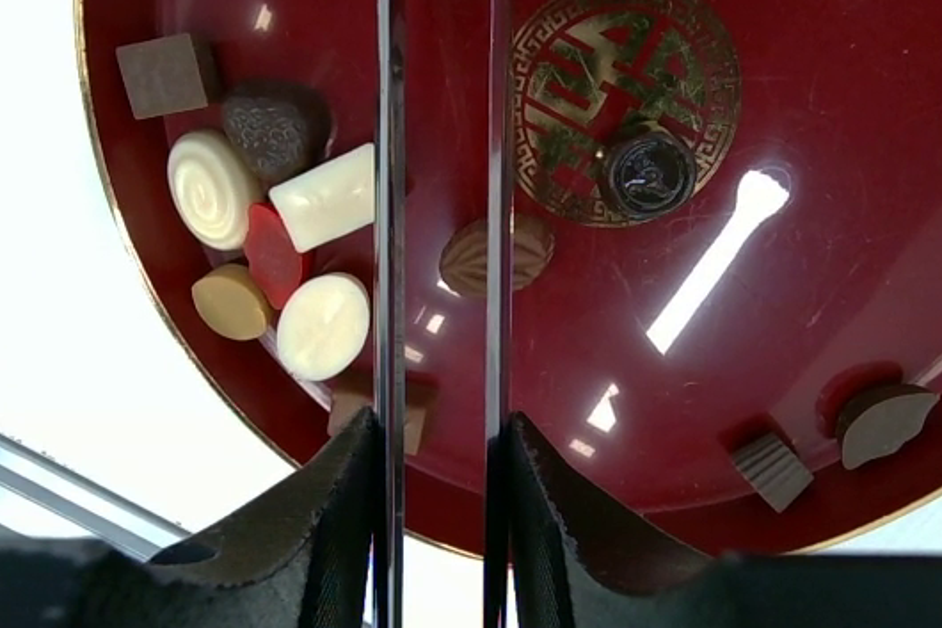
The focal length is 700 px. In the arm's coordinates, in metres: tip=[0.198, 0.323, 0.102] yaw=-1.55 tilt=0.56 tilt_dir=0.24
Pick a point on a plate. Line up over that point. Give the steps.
Plate: at (829, 61)
Where the gripper would land: (482, 315)
Offset right in the image ~ 0.095 m
Offset up in the image ~ 0.078 m
Image right, in the arm's axes = (cos(yaw), sin(yaw)) = (cos(-1.55), sin(-1.55)) = (0.021, -1.000)
Image up, in the arm's axes = (-sin(yaw), cos(yaw)) = (1.000, 0.021)
Move = offset right * image right + offset up * image up = 0.095 * (0.021, -1.000) + 0.078 * (1.000, 0.021) = (0.080, -0.093) m
Target = tip + move = (0.198, 0.323) + (0.080, -0.093) = (0.278, 0.230) m
Length of the move = sqrt(0.080**2 + (-0.093)**2) = 0.123 m
Lined up before moving (within 0.02 m)? 0.123 >= 0.02, so no
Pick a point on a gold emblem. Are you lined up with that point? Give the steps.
Gold emblem: at (626, 52)
Where the gripper would land: (482, 315)
Offset right in the image ~ 0.040 m
Offset up in the image ~ 0.080 m
Image right, in the arm's axes = (cos(yaw), sin(yaw)) = (cos(-1.55), sin(-1.55)) = (0.021, -1.000)
Image up, in the arm's axes = (-sin(yaw), cos(yaw)) = (1.000, 0.021)
Move = offset right * image right + offset up * image up = 0.040 * (0.021, -1.000) + 0.080 * (1.000, 0.021) = (0.081, -0.038) m
Target = tip + move = (0.198, 0.323) + (0.081, -0.038) = (0.279, 0.285) m
Length of the move = sqrt(0.081**2 + (-0.038)**2) = 0.089 m
Lined up (within 0.02 m)? 0.089 >= 0.02, so no
